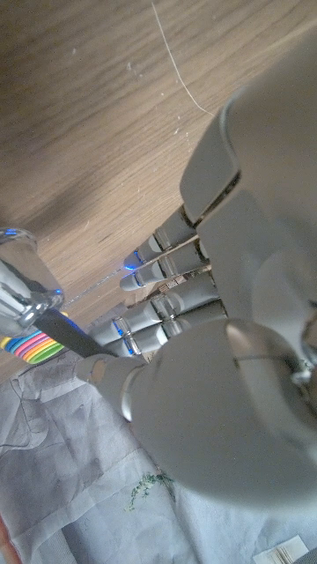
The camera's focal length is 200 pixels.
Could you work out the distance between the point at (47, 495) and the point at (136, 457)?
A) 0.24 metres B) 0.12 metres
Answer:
A) 0.24 metres
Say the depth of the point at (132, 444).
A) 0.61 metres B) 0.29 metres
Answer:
A) 0.61 metres
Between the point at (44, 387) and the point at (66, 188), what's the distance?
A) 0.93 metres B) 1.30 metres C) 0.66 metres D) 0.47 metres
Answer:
C) 0.66 metres
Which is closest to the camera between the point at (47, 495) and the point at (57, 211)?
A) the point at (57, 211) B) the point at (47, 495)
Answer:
A) the point at (57, 211)
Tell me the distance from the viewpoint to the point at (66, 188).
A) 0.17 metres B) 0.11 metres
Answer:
A) 0.17 metres
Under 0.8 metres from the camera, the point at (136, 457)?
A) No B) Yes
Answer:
B) Yes
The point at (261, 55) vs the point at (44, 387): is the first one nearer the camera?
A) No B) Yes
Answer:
B) Yes
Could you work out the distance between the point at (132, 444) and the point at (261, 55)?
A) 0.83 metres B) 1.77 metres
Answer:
A) 0.83 metres
